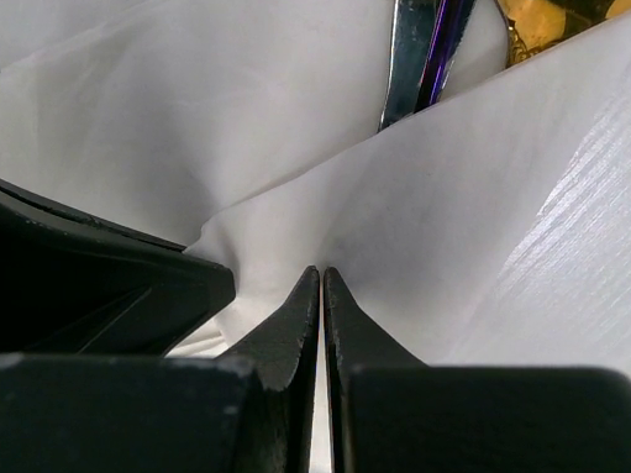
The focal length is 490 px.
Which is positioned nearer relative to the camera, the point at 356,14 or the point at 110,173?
the point at 356,14

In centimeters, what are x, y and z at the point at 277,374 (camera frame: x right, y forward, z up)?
(-0.6, 7.3, -2.1)

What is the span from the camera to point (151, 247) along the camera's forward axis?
130mm

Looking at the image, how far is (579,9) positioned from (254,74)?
0.084 meters

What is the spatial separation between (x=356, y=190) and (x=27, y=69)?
0.110m

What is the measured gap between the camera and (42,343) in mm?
111

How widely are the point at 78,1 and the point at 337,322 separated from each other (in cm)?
11.9

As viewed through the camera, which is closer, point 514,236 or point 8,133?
point 514,236

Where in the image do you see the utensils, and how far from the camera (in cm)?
[431,12], 11.7 cm

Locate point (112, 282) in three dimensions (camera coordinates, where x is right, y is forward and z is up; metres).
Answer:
(-0.050, 0.120, -0.011)

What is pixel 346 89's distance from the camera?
0.429ft

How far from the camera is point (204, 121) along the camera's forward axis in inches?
5.71

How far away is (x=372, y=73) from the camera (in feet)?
0.418

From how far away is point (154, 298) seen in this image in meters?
0.133

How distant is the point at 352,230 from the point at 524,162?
51 mm

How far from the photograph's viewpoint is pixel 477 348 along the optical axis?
15.5 cm

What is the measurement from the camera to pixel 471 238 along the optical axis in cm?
13.8
